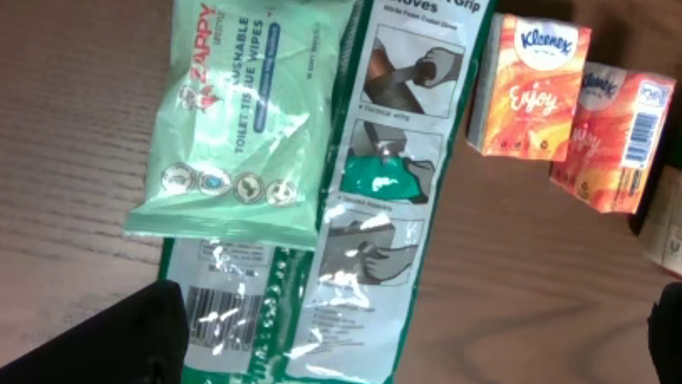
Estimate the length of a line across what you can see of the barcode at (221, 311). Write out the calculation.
Physical span ≈ 2.9 cm
Endpoints: (217, 346), (224, 292)
Span in pixels = √((224 − 217)² + (346 − 292)²) = 54 px
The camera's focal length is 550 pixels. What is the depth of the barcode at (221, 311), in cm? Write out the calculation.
Distance from the camera = focal length × physical span / span in pixels = 550 × 2.9 / 54 = 29.5 cm
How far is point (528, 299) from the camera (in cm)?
34.5
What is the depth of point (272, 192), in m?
0.253
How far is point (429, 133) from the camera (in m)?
0.281
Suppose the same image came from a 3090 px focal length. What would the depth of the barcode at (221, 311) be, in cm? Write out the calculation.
Distance from the camera = focal length × physical span / span in pixels = 3090 × 2.9 / 54 = 165.9 cm
